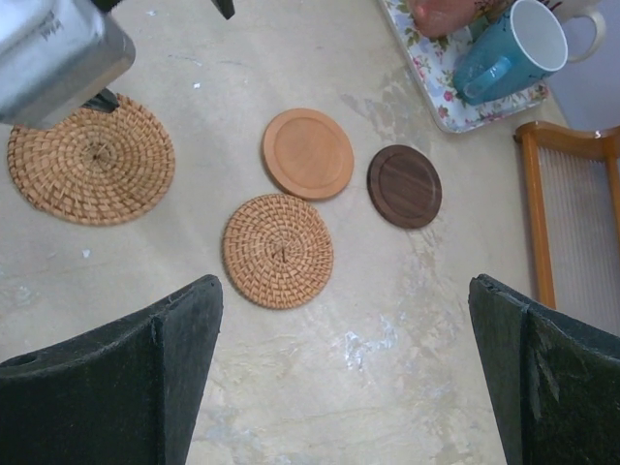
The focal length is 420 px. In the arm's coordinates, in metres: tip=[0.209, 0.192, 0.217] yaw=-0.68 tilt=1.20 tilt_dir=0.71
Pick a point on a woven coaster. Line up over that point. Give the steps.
Woven coaster: pixel (89, 167)
Spot straight below the gripper: (231, 321)
Gap right in the picture ≈ -0.112 m
Gap up in the picture ≈ 0.107 m
Picture right, in the arm's axes = (cos(yaw), sin(yaw)) = (cos(-0.68), sin(-0.68)) = (0.778, -0.629)
Picture up, in the arm's axes = (-sin(yaw), cos(yaw)) = (0.629, 0.778)
Move = gap right × picture right + gap up × picture up = -0.112 × (0.778, -0.629) + 0.107 × (0.629, 0.778) = (-0.020, 0.154) m
Goal = tip + move = (0.209, 0.192) + (-0.020, 0.154) = (0.189, 0.346) m
Distance to move = √((-0.020)² + 0.154²) = 0.155 m
Lined up to begin with (within 0.02 m)? 0.155 ≥ 0.02, so no
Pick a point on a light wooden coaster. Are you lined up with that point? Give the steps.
Light wooden coaster: pixel (306, 144)
Spot straight below the gripper: (231, 321)
Gap right in the picture ≈ 0.055 m
Gap up in the picture ≈ 0.163 m
Picture right, in the arm's axes = (cos(yaw), sin(yaw)) = (cos(-0.68), sin(-0.68)) = (0.778, -0.629)
Picture up, in the arm's axes = (-sin(yaw), cos(yaw)) = (0.629, 0.778)
Move = gap right × picture right + gap up × picture up = 0.055 × (0.778, -0.629) + 0.163 × (0.629, 0.778) = (0.145, 0.092) m
Goal = tip + move = (0.209, 0.192) + (0.145, 0.092) = (0.354, 0.284) m
Distance to move = √(0.145² + 0.092²) = 0.172 m
Lined up (within 0.02 m)? 0.172 ≥ 0.02, so no
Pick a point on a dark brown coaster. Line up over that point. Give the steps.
Dark brown coaster: pixel (403, 178)
Spot straight below the gripper: (231, 321)
Gap right in the picture ≈ 0.162 m
Gap up in the picture ≈ 0.149 m
Picture right, in the arm's axes = (cos(yaw), sin(yaw)) = (cos(-0.68), sin(-0.68)) = (0.778, -0.629)
Picture up, in the arm's axes = (-sin(yaw), cos(yaw)) = (0.629, 0.778)
Move = gap right × picture right + gap up × picture up = 0.162 × (0.778, -0.629) + 0.149 × (0.629, 0.778) = (0.220, 0.014) m
Goal = tip + move = (0.209, 0.192) + (0.220, 0.014) = (0.429, 0.206) m
Distance to move = √(0.220² + 0.014²) = 0.220 m
Lined up to begin with (within 0.02 m)? 0.220 ≥ 0.02, so no
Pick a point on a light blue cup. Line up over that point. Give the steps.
Light blue cup: pixel (517, 53)
Spot straight below the gripper: (231, 321)
Gap right in the picture ≈ 0.235 m
Gap up in the picture ≈ 0.257 m
Picture right, in the arm's axes = (cos(yaw), sin(yaw)) = (cos(-0.68), sin(-0.68)) = (0.778, -0.629)
Picture up, in the arm's axes = (-sin(yaw), cos(yaw)) = (0.629, 0.778)
Move = gap right × picture right + gap up × picture up = 0.235 × (0.778, -0.629) + 0.257 × (0.629, 0.778) = (0.344, 0.052) m
Goal = tip + move = (0.209, 0.192) + (0.344, 0.052) = (0.553, 0.244) m
Distance to move = √(0.344² + 0.052²) = 0.348 m
Lined up to begin with (within 0.02 m)? 0.348 ≥ 0.02, so no
